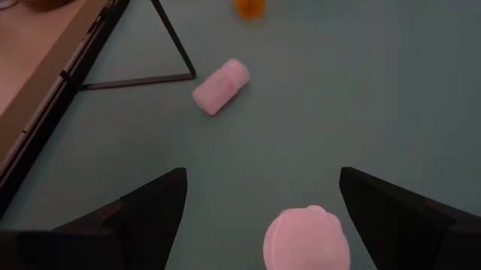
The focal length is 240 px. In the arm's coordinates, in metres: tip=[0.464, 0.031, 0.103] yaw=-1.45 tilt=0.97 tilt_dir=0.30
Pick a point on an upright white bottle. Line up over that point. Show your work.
Upright white bottle: at (307, 239)
Going straight down, the gripper lands at: (290, 233)
Error right in the image ≈ 0.014 m
Error up in the image ≈ -0.022 m
Image right, in the arm's axes = (cos(yaw), sin(yaw)) = (cos(-1.45), sin(-1.45)) = (0.121, -0.993)
Image up, in the arm's axes = (-sin(yaw), cos(yaw)) = (0.993, 0.121)
Move = error right × image right + error up × image up = 0.014 × (0.121, -0.993) + (-0.022) × (0.993, 0.121) = (-0.020, -0.017) m
Goal = tip + move = (0.464, 0.031) + (-0.020, -0.017) = (0.444, 0.014) m
Distance to move = √((-0.020)² + (-0.017)²) = 0.026 m
Lined up before moving (within 0.02 m)? 0.026 ≥ 0.02, so no
